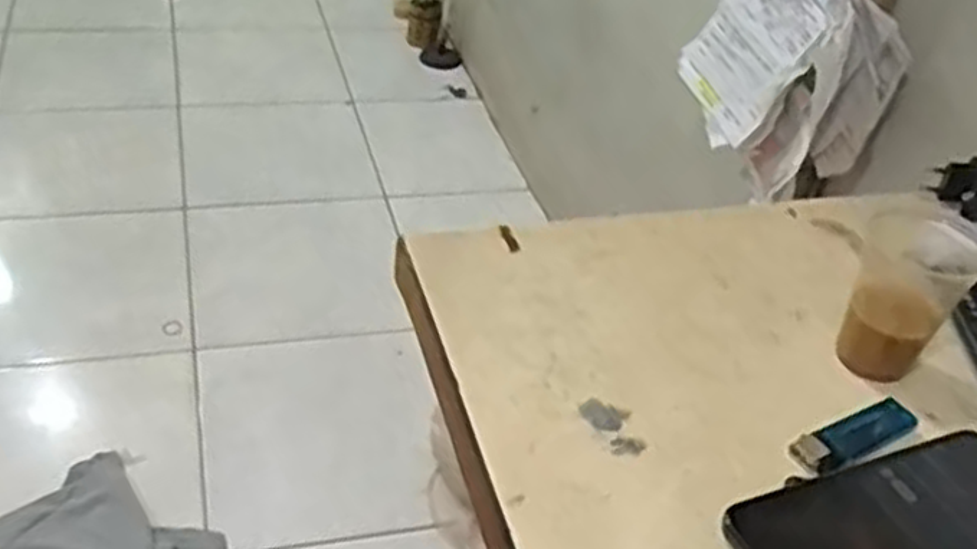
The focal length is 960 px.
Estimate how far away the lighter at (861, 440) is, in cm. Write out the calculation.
Edges: (796, 461), (909, 410)
True span ≈ 6.9 cm
Span in the image = √((909 − 796)² + (461 − 410)²) = 124 px
Distance = focal length × true span ÷ span in the image = 960 × 6.9 ÷ 124 = 53.4 cm
